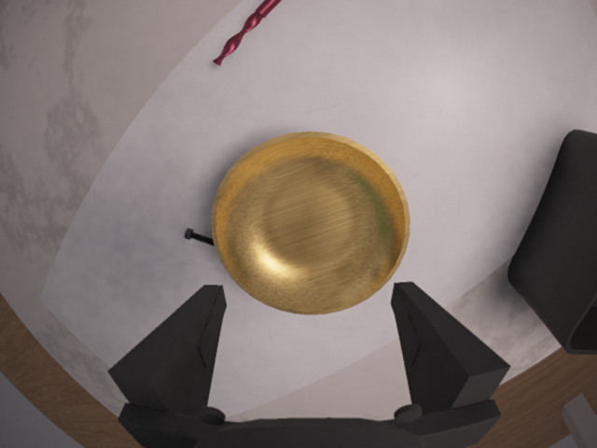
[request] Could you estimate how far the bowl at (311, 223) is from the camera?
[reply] 188mm
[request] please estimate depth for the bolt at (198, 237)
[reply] 194mm
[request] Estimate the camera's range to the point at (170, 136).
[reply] 174mm
